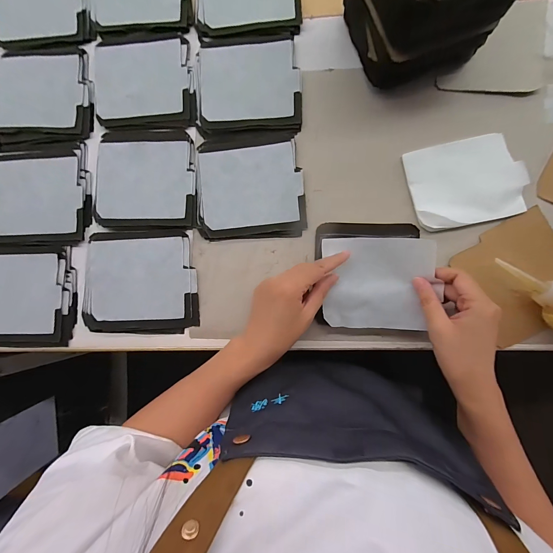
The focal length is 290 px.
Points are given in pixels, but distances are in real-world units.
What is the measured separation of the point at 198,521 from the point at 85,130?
0.485 metres

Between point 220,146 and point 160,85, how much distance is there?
0.409 ft

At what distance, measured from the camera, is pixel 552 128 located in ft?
1.194

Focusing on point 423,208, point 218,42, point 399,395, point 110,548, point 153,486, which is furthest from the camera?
point 218,42

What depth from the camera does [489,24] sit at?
0.324 meters

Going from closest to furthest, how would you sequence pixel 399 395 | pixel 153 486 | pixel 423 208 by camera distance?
pixel 153 486
pixel 399 395
pixel 423 208

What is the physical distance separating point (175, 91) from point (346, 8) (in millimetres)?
249

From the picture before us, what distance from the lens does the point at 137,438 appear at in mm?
269

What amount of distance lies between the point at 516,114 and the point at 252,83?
34.3 cm

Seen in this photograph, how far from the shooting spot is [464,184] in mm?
367

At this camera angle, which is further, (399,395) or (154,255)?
(154,255)

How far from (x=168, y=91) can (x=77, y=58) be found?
0.147 m

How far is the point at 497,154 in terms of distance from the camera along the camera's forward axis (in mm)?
364

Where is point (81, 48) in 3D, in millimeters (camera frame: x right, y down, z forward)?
(-282, -330, 424)

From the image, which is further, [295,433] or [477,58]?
[477,58]

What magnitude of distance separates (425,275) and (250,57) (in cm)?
37.0

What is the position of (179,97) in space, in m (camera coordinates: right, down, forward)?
(-0.135, -0.249, 0.406)

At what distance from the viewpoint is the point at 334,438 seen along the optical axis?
9.63 inches

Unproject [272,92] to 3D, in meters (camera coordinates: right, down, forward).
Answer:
(-0.005, -0.249, 0.395)

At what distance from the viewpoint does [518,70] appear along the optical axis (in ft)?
1.224

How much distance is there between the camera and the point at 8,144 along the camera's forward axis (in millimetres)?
423

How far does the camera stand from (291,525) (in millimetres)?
191

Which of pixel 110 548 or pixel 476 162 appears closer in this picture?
pixel 110 548
